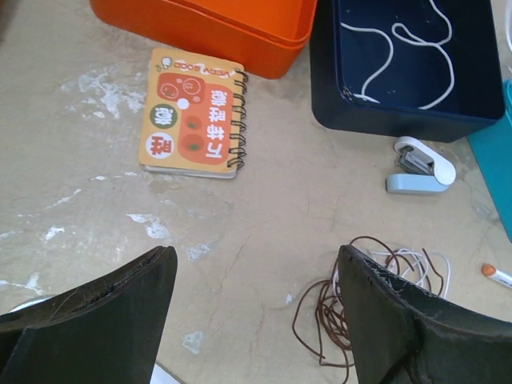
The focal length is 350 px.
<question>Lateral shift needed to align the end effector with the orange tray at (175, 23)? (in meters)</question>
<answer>Left: 0.072 meters</answer>
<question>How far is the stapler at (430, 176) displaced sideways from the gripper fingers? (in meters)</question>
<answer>Right: 0.161 meters</answer>
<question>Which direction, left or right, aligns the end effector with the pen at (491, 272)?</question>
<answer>Right</answer>
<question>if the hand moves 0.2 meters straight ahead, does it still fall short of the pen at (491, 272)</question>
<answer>Nope</answer>
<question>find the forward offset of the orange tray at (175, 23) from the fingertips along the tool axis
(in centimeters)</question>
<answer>20.8 centimeters</answer>
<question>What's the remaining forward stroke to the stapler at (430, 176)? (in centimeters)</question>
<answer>15.9 centimeters</answer>
